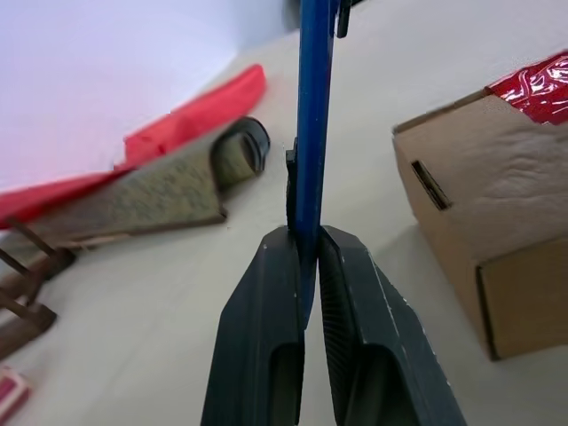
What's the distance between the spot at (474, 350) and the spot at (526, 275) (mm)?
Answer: 42 mm
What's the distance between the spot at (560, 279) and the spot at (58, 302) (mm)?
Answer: 388 mm
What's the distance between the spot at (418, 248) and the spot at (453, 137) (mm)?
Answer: 58 mm
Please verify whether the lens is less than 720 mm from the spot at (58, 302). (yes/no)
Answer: Yes
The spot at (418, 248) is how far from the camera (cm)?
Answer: 18 cm
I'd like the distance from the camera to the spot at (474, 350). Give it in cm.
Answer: 13 cm
